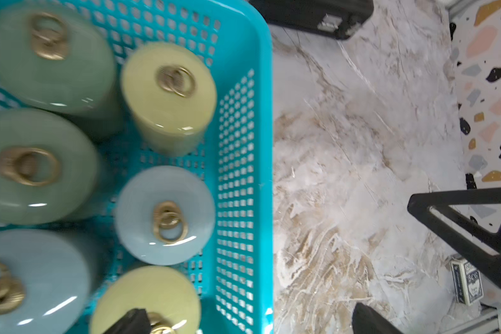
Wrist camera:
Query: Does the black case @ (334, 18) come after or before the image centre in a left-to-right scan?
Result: after
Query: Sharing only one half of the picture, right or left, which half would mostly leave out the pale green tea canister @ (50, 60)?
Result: right
